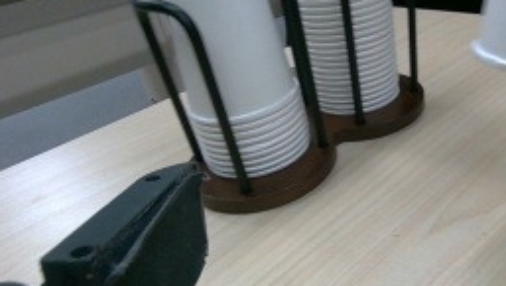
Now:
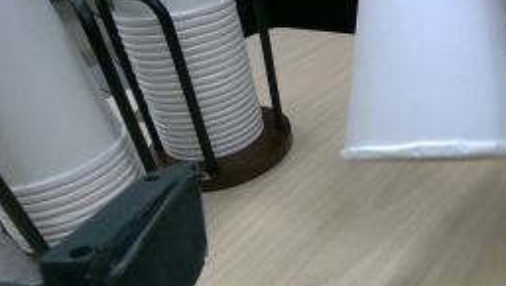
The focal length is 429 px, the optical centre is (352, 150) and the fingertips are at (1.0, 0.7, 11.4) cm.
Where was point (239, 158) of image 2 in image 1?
[382, 114]
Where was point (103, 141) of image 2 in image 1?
[283, 87]
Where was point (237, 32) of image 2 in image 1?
[387, 2]
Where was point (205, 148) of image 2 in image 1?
[357, 103]
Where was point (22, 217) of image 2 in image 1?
[230, 144]
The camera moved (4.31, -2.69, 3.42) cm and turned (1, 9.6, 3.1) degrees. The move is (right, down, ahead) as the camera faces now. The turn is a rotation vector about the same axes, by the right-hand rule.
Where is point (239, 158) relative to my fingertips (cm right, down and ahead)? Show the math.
Same point in image 1: (382, 114)
Lens distortion: small
Corrected for the turn = (382, 114) rotated by (-1, -9.6, -3.1) degrees = (308, 122)
Parallax in x = 308 − 239 = 69 px
Pixels from centre = 308 − 352 = -44 px
Depth = (focal length × move right − pixels from centre × move ahead) ÷ parallax = (429 × 4.31 − (-44) × 3.42) ÷ 69 = (1848.99 − (-150.48)) ÷ 69 = 1999.47 ÷ 69 = 29.0 cm
Right of the camera = (x − centre x) × depth ÷ focal length = (239 − 352) × 29.0 ÷ 429 = -7.6 cm
Down from the camera = (y − centre y) × depth ÷ focal length = (158 − 150) × 29.0 ÷ 429 = 0.5 cm
Offset = (right, down, depth) − fingertips = (-7.6, 0.5, 29.0) − (1.0, 0.7, 11.4) = (-8.6, -0.2, 17.6) cm
Between the fingers? no
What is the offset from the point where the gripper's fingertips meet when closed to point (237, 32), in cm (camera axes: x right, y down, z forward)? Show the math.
Same point in image 1: (387, 2)
Lens distortion: small
Corrected for the turn = (387, 2) rotated by (-1, -9.6, -3.1) degrees = (307, 10)
Parallax in x = 307 − 237 = 70 px
Pixels from centre = 307 − 352 = -45 px
Depth = (focal length × move right − pixels from centre × move ahead) ÷ parallax = (429 × 4.31 − (-45) × 3.42) ÷ 70 = (1848.99 − (-153.9)) ÷ 70 = 2002.89 ÷ 70 = 28.6 cm
Right of the camera = (x − centre x) × depth ÷ focal length = (237 − 352) × 28.6 ÷ 429 = -7.7 cm
Down from the camera = (y − centre y) × depth ÷ focal length = (32 − 150) × 28.6 ÷ 429 = -7.9 cm
Offset = (right, down, depth) − fingertips = (-7.7, -7.9, 28.6) − (1.0, 0.7, 11.4) = (-8.7, -8.6, 17.2) cm
Between the fingers? no
